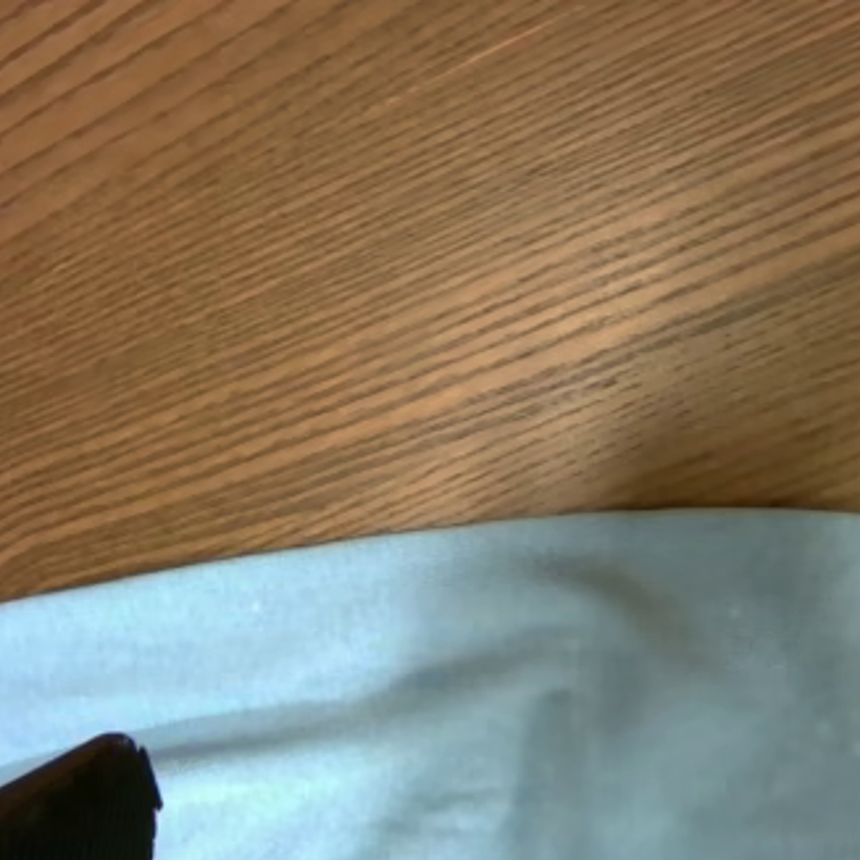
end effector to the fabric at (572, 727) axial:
0.11 metres
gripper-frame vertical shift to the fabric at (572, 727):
0.08 metres down
